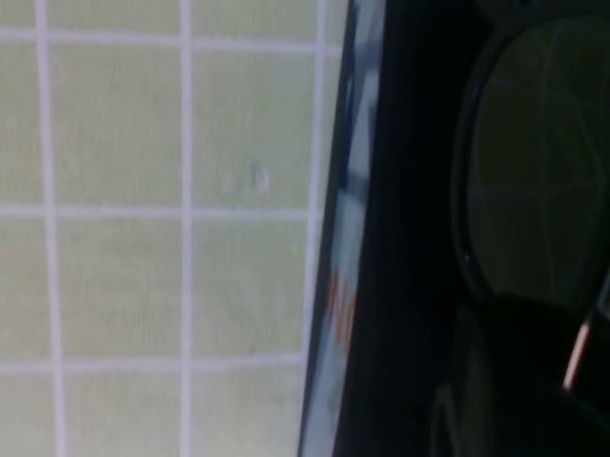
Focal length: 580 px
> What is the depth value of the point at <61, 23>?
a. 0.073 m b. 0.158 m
b.
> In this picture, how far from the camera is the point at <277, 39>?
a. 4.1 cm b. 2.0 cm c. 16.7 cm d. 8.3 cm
c.
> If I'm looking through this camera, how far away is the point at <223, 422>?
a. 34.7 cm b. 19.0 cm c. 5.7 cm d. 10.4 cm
b.
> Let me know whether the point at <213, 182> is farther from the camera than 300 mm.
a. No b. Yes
a.
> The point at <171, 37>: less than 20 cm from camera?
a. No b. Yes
b.
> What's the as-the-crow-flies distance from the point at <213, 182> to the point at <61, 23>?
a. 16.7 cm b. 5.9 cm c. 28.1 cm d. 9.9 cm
b.
